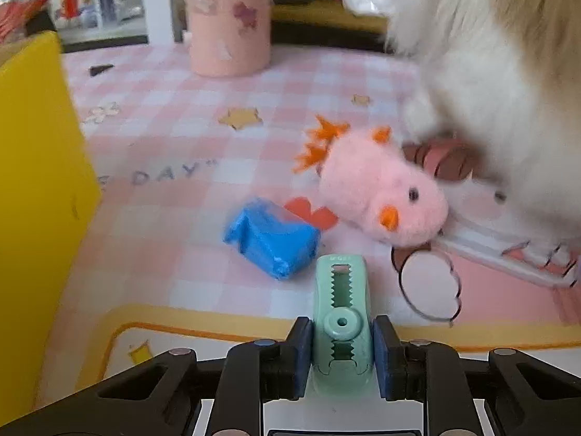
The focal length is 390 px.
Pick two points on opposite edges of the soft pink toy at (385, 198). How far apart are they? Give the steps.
True size: about 9.0 cm
Opposite edges: (319, 124), (424, 243)
Apparent size = sqrt((424 - 319)^2 + (243 - 124)^2) = 159 px
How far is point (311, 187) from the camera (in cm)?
24.6
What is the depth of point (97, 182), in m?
0.21
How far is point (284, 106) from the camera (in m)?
0.32
